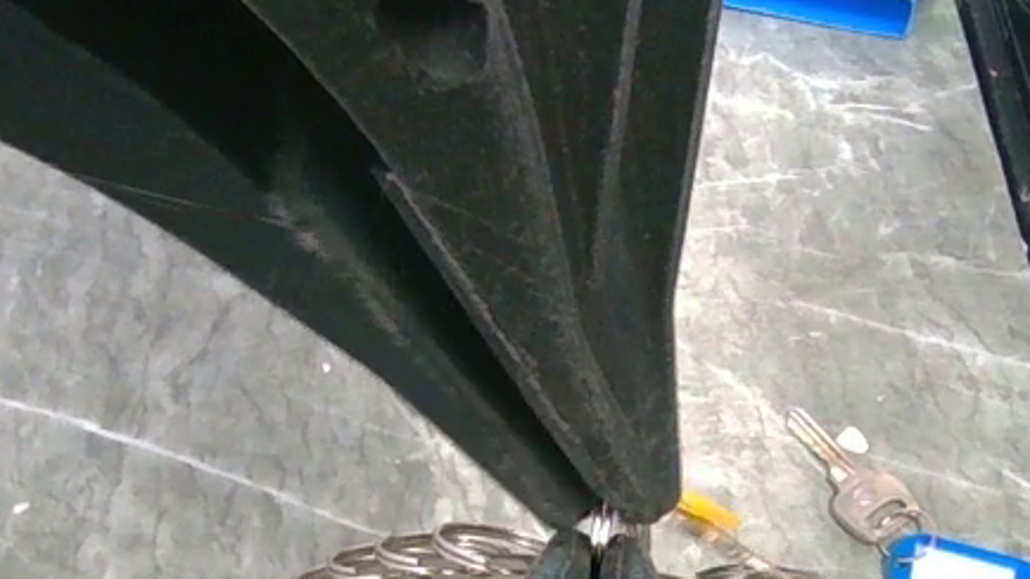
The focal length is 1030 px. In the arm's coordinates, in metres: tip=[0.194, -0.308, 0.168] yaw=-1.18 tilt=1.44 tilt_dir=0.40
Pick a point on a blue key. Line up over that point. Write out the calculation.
Blue key: at (952, 577)
Spot straight below the gripper: (603, 551)
Offset right in the image ≈ 0.087 m
Offset up in the image ≈ 0.062 m, after correcting for the viewing angle (in raw pixels, the point is below the landing spot)
Image right, in the arm's axes = (cos(yaw), sin(yaw)) = (cos(-1.18), sin(-1.18)) = (0.381, -0.925)
Image up, in the arm's axes = (-sin(yaw), cos(yaw)) = (0.925, 0.381)
Move = offset right × image right + offset up × image up = 0.087 × (0.381, -0.925) + 0.062 × (0.925, 0.381) = (0.090, -0.057) m
New position = tip + move = (0.194, -0.308) + (0.090, -0.057) = (0.284, -0.365) m
Length of the move = √(0.090² + (-0.057)²) = 0.107 m
Already lined up (within 0.02 m)? 0.107 ≥ 0.02, so no
